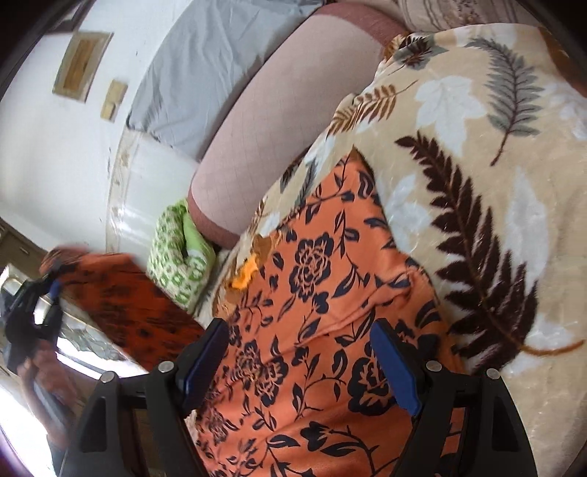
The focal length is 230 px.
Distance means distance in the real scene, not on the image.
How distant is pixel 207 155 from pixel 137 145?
0.419 meters

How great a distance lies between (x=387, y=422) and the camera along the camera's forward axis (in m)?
0.100

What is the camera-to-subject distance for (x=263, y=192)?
54.2 centimetres

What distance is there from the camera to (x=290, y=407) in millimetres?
189

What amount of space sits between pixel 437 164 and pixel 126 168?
3.477 ft

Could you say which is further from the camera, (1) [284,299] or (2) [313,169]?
(2) [313,169]

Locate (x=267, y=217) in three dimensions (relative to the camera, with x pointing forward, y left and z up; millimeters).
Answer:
(458, 62, 83)

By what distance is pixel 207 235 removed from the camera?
650 mm

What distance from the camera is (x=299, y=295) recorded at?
24.4 centimetres

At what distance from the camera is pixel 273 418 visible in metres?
0.200

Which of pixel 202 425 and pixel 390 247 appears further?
pixel 202 425

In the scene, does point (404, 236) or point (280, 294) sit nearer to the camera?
point (404, 236)

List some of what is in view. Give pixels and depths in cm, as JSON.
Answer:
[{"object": "pinkish bolster", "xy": [279, 121], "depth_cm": 43.8}, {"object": "green patterned pillow", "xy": [176, 257], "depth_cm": 58.6}]

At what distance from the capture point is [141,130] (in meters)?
0.542

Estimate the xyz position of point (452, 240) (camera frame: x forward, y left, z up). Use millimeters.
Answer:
(131, -109, 12)

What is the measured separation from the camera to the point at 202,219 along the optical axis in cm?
61.9

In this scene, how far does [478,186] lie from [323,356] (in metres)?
0.189

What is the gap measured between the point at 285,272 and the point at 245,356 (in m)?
0.137
